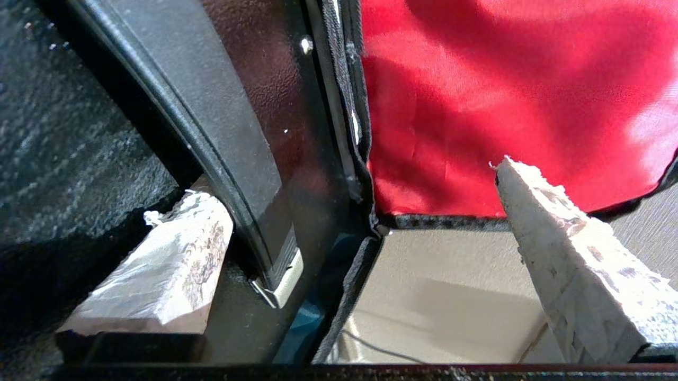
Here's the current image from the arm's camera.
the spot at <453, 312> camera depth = 18 inches
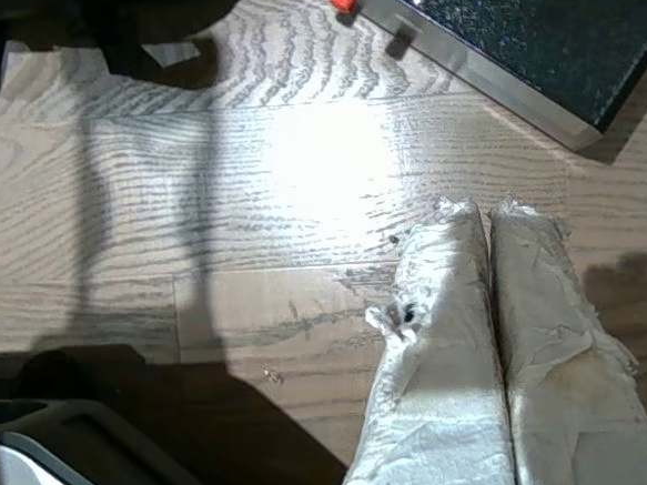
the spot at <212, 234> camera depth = 24 inches
